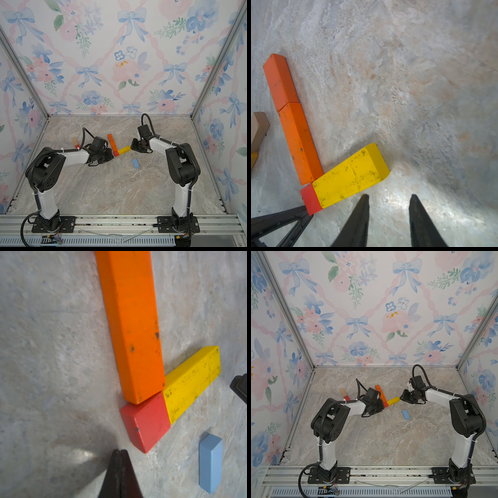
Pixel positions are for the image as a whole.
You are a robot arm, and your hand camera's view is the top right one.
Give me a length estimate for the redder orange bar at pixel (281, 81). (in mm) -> 60
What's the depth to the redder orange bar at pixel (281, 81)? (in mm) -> 163
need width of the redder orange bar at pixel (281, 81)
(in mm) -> 31
